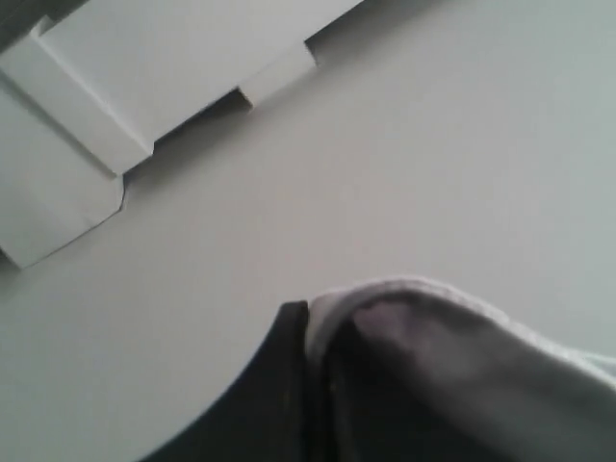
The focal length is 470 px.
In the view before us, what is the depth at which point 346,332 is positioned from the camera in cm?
9.7

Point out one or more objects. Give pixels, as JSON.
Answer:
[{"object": "white T-shirt", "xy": [451, 337]}]

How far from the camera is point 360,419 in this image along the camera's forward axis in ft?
0.223

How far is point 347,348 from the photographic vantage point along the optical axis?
0.295 ft

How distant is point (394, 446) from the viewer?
60mm

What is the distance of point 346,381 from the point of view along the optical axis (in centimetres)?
7.9

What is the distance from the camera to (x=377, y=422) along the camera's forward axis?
0.221 feet

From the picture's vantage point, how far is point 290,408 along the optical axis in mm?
72

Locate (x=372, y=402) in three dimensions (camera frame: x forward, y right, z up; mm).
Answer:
(73, 10, -29)

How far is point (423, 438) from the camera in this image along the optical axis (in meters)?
0.062
